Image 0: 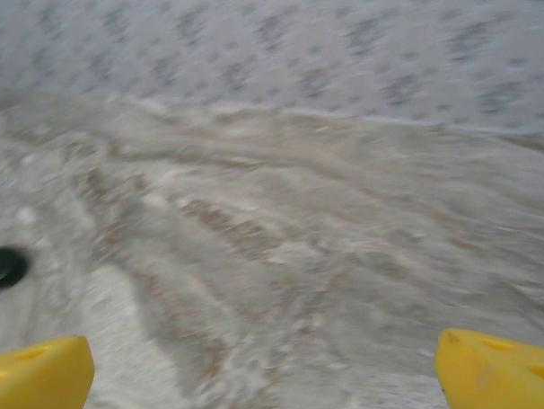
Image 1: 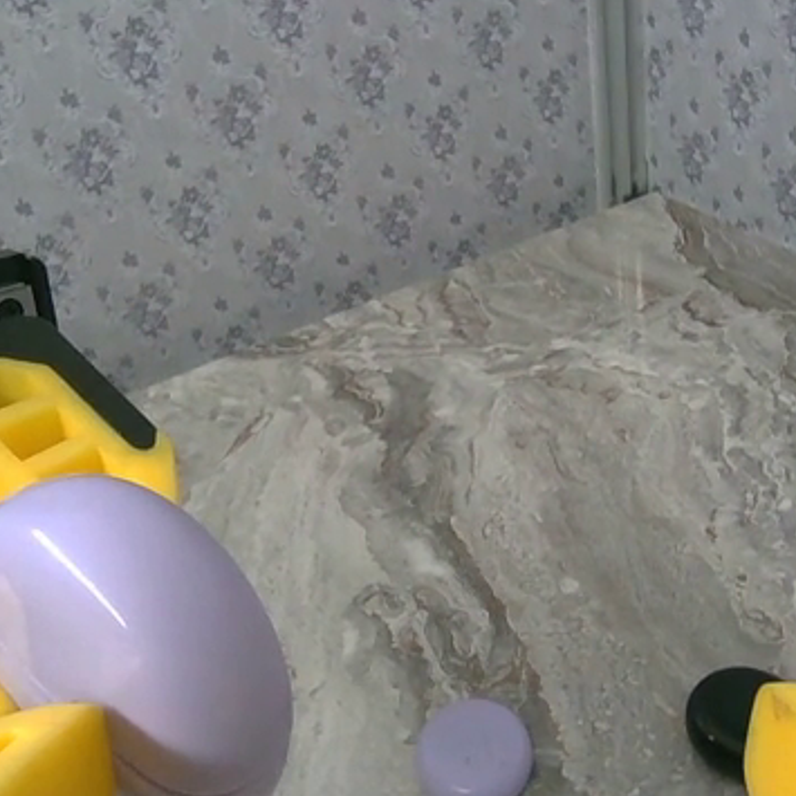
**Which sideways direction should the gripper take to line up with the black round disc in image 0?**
Left

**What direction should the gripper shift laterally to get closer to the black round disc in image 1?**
Right

